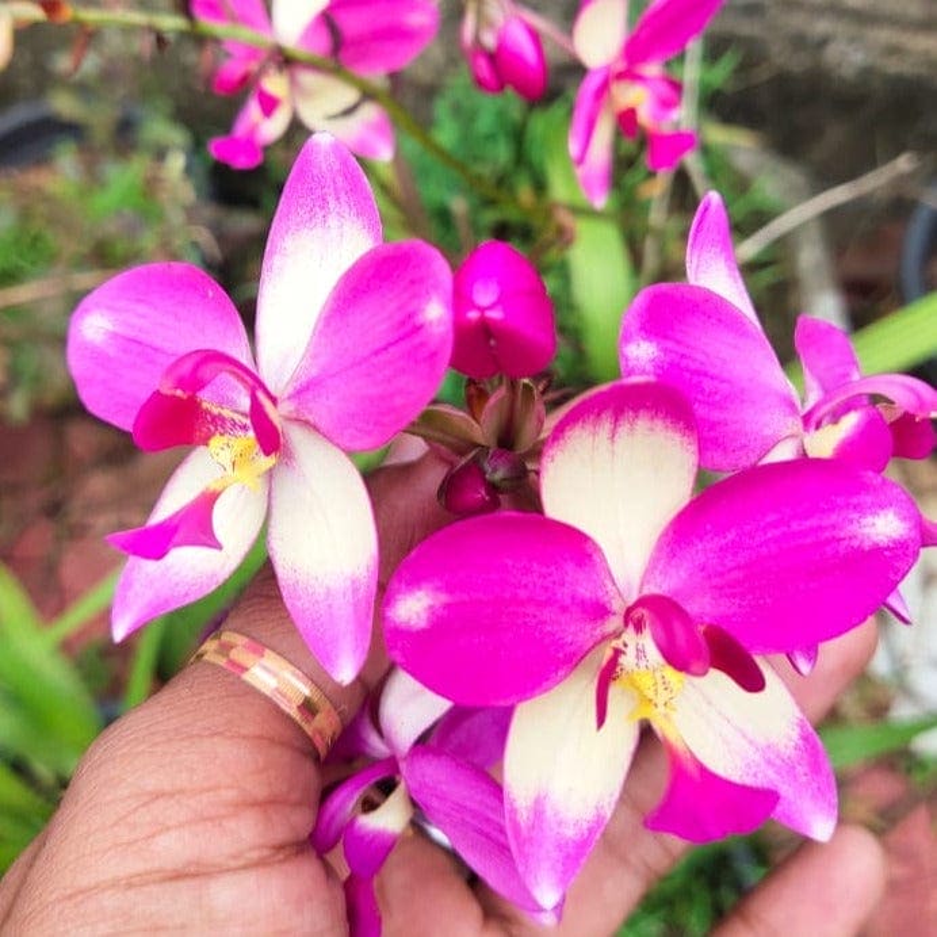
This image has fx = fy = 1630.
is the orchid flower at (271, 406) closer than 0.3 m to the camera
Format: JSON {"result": true}
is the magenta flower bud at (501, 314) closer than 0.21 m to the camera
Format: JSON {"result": true}
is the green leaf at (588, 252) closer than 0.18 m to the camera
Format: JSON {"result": false}
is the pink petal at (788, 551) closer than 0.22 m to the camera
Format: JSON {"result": true}
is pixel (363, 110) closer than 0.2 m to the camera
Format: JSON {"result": false}
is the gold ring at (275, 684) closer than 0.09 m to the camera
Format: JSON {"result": false}
